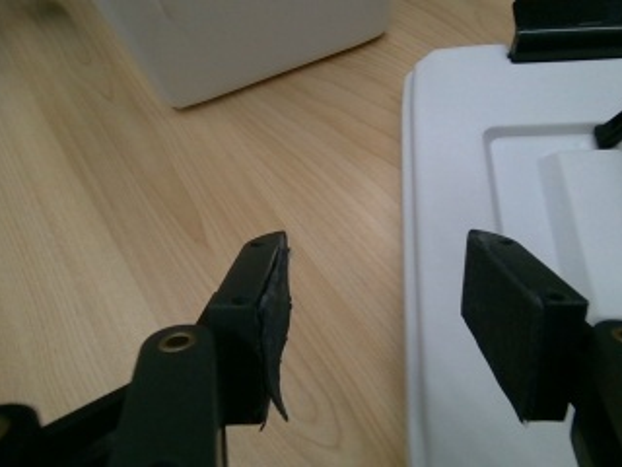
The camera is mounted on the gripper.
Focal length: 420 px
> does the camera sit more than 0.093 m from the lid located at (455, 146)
Yes
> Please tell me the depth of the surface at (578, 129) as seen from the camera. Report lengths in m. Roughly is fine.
Roughly 0.19 m
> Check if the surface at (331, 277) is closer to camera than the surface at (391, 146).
Yes
